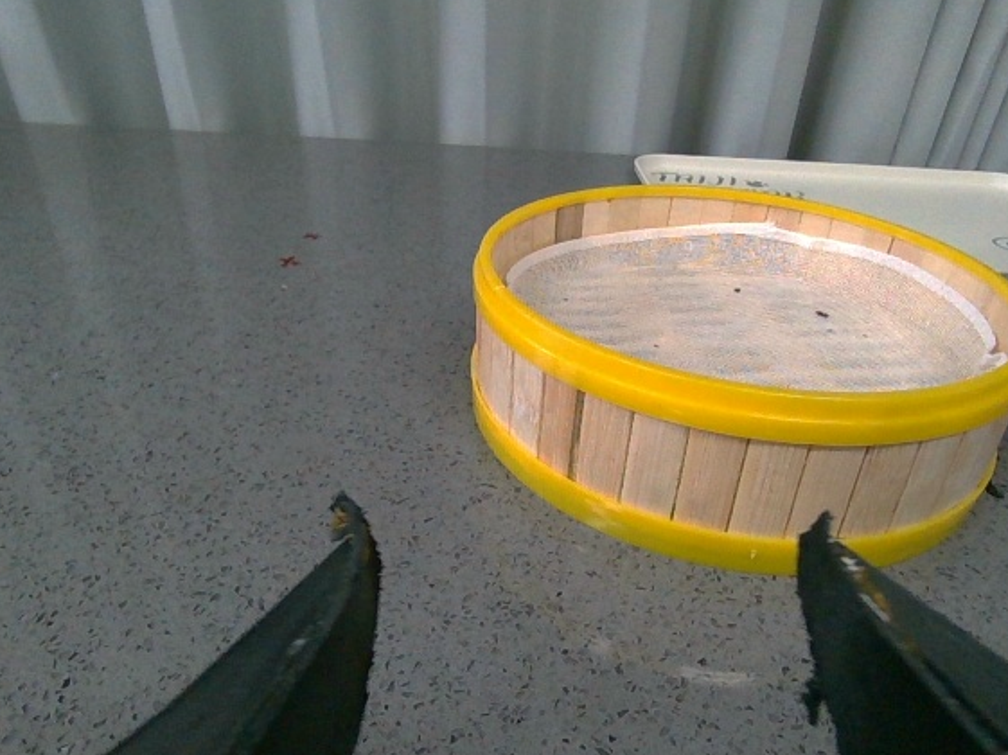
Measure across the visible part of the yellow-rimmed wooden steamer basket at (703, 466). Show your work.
Actual size ≈ 18.0 cm
Opposite edges: (477, 329), (1003, 429)
Size in the image = √((1003 − 477)² + (429 − 329)²) = 535 px
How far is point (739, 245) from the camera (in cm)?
38.5
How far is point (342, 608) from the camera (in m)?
0.082
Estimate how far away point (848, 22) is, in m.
0.671
